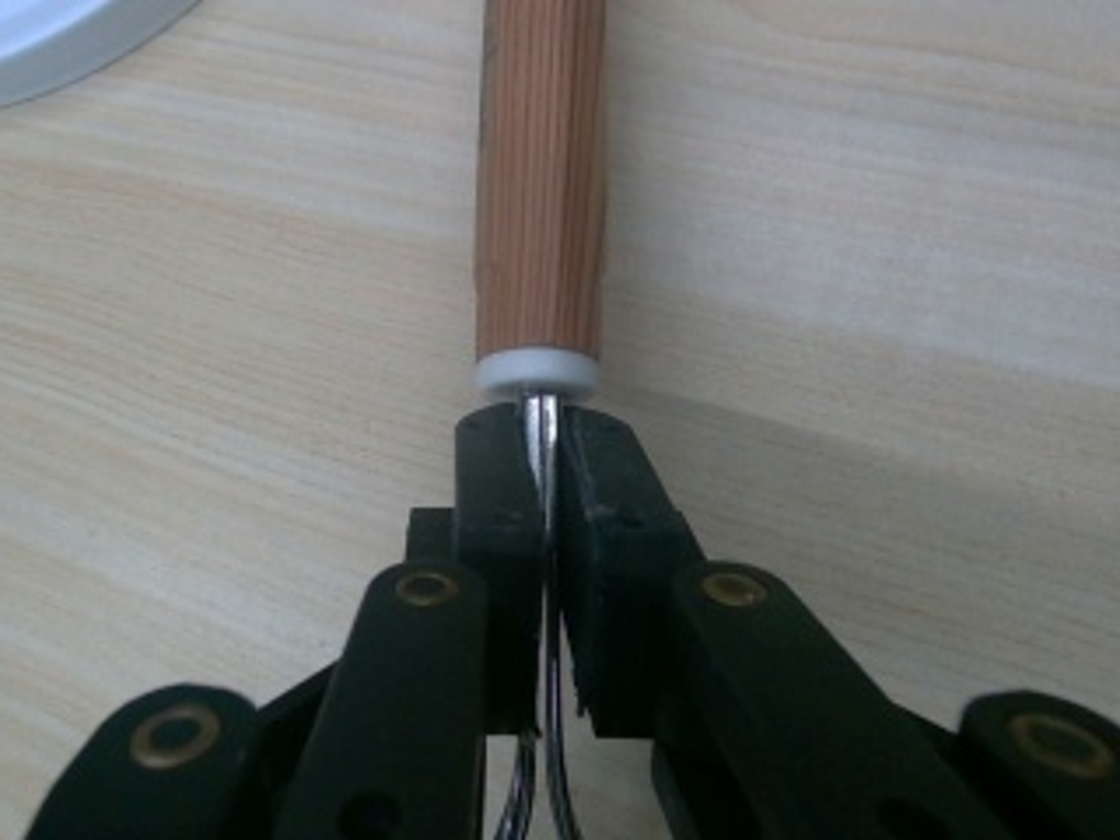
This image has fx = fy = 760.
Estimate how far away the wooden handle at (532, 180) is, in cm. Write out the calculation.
Physical size ~ 1.5 cm
Opposite edges: (481, 180), (603, 180)
Size in the image = 603 - 481 = 122 px
Depth = focal length * physical size / size in the image = 760 * 1.5 / 122 = 9.3 cm
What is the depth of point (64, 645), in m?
0.151
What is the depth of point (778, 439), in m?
0.120
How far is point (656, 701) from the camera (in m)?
0.078
